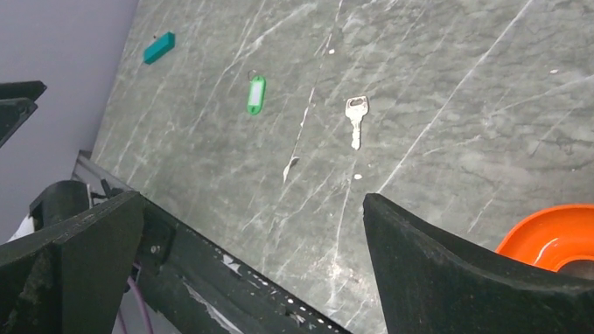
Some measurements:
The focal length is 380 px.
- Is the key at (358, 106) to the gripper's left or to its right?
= right
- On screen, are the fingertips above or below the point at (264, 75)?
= below
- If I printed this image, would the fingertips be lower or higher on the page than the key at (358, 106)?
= lower
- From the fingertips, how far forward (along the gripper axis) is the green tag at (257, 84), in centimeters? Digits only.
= 28.9
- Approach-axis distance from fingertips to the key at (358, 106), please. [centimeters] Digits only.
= 19.6
